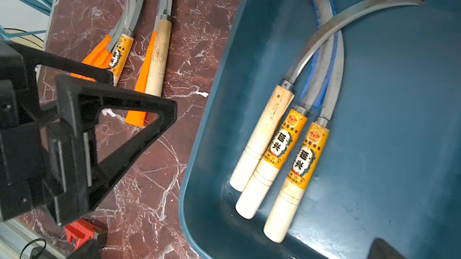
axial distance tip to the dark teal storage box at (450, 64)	19 centimetres
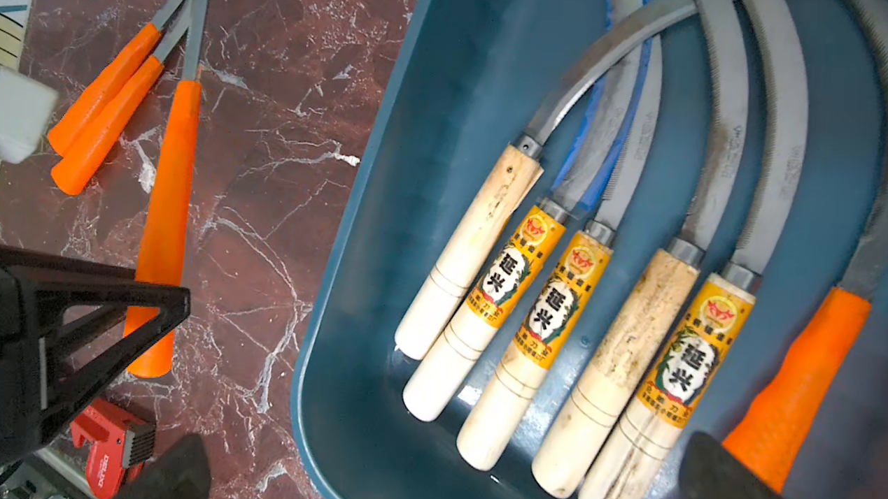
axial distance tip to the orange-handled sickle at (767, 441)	8 centimetres
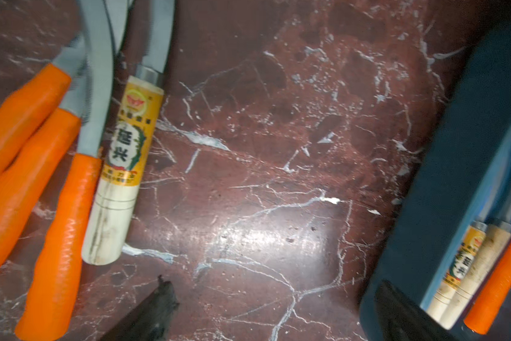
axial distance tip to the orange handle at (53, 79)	8 centimetres
